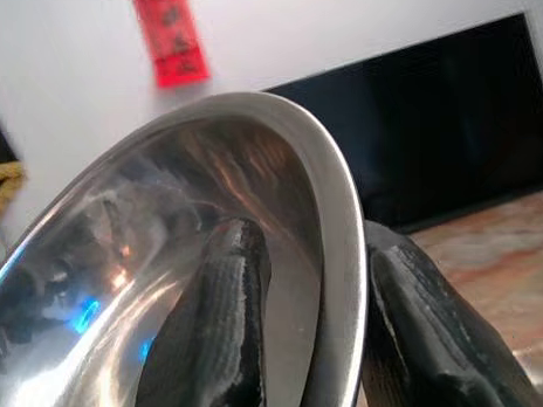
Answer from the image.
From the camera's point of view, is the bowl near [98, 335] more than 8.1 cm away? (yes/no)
Yes
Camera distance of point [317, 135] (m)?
Approximately 0.108 m
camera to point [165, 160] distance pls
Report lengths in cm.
Approximately 17.0 cm
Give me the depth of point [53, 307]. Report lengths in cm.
Approximately 18.4 cm
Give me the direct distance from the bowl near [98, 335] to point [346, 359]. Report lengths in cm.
Approximately 14.3 cm
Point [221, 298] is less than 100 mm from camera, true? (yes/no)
Yes
